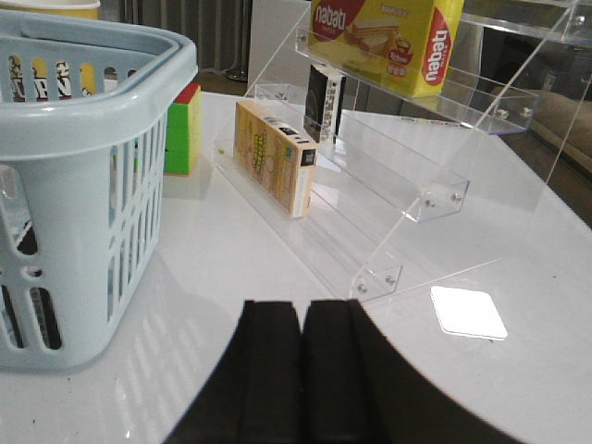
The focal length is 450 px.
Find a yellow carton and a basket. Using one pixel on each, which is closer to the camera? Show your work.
Yellow carton: pixel (393, 42), depth ≈ 44.2 cm
Basket: pixel (83, 157), depth ≈ 20.9 cm
Comparison: 20.9 < 44.2
Answer: basket
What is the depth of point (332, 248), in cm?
46.1
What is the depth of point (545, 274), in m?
0.464
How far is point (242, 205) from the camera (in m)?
0.516
